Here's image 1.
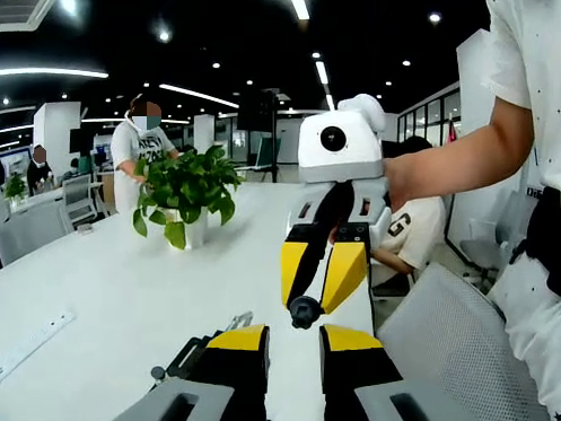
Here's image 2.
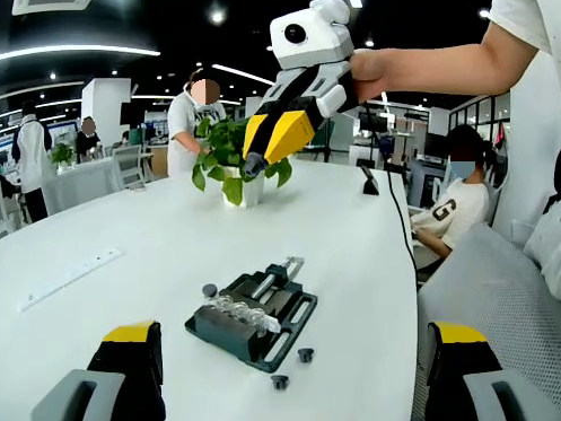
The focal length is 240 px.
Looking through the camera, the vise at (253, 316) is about 24.8 centimeters away.
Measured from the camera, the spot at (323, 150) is 202.3 centimeters away.
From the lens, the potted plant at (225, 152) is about 68.8 centimeters away.
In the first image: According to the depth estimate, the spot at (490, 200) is 161.7 centimeters from the camera.
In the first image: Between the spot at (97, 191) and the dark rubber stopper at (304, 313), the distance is 372.5 centimeters.
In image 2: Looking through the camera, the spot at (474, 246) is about 26.5 centimeters away.
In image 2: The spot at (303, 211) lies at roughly 74.6 centimeters from the camera.
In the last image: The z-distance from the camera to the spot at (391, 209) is 80.8 centimeters.
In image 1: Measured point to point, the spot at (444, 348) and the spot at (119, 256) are 82.7 centimeters apart.
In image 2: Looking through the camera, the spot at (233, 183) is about 69.5 centimeters away.
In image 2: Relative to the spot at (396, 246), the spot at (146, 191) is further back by 45.1 centimeters.
